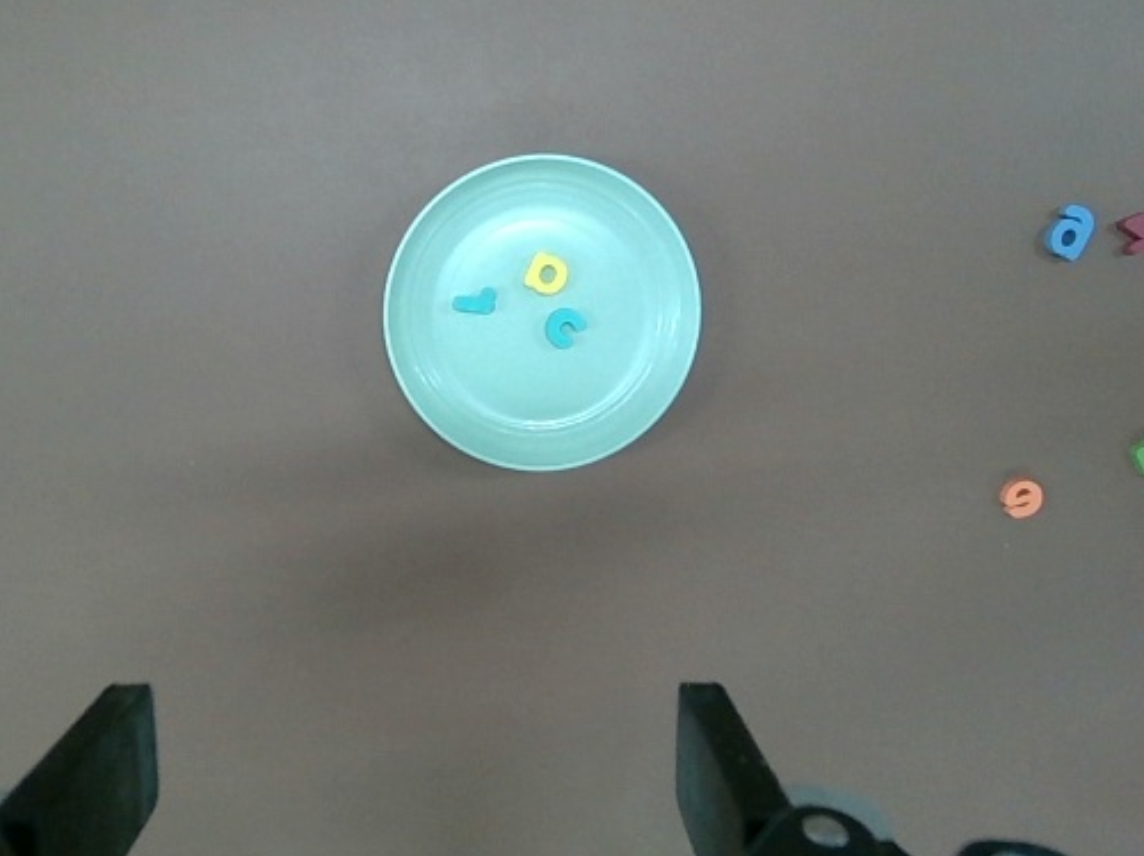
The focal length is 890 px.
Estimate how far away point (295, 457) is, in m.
0.58
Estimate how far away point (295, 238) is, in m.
0.56
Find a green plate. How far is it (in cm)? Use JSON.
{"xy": [542, 307], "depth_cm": 56.8}
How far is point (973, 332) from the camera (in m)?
0.59
